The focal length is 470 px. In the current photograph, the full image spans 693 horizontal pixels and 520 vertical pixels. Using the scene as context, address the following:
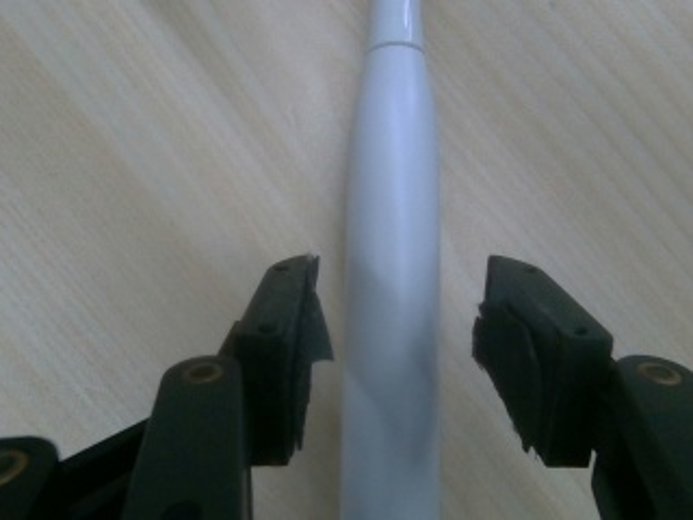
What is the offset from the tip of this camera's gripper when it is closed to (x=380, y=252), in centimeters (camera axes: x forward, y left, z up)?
(1.1, 0.2, 0.8)

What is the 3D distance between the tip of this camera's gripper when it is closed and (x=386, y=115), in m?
0.05

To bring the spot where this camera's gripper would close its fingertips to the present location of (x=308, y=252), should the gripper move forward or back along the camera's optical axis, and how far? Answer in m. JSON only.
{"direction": "forward", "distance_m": 0.028}

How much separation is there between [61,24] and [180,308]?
91mm

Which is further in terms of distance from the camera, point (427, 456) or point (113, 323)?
point (113, 323)

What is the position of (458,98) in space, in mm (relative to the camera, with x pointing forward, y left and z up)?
(143, -34, 50)

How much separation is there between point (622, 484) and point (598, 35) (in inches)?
5.43

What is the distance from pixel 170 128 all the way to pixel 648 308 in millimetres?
155

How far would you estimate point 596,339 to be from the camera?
0.07 meters

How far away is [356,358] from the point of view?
123mm

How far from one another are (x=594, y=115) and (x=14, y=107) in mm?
175

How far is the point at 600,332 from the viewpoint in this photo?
6.9 cm

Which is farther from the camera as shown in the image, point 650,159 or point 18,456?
point 650,159

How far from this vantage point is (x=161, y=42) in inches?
5.53

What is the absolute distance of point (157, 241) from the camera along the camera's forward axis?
13.8cm

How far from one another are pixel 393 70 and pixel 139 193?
0.08 m

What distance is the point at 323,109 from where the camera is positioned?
0.14m

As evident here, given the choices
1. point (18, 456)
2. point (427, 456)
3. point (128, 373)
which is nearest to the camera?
point (18, 456)

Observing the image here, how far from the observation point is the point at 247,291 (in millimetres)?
139

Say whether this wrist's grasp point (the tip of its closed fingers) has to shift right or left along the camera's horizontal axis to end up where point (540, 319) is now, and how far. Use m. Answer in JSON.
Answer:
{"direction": "right", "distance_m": 0.020}

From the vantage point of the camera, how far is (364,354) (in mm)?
121

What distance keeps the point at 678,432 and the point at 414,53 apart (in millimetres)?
114

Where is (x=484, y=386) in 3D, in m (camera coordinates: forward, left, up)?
(0.140, -0.041, -0.038)

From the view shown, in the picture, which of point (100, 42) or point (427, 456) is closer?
point (427, 456)

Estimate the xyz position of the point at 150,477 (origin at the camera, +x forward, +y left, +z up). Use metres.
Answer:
(0.050, 0.021, -0.023)

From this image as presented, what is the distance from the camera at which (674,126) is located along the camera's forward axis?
146 millimetres

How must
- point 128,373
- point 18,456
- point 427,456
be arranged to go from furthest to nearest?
point 128,373 > point 427,456 > point 18,456
